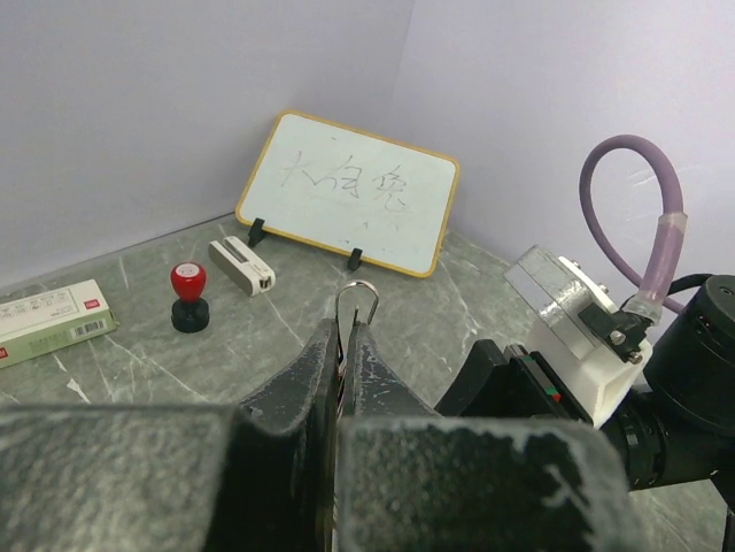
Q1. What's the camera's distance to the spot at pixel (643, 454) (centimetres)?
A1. 23.1

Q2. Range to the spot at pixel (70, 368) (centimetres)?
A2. 43.8

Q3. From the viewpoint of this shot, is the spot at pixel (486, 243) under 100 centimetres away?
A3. yes

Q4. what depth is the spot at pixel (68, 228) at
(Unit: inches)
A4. 21.5

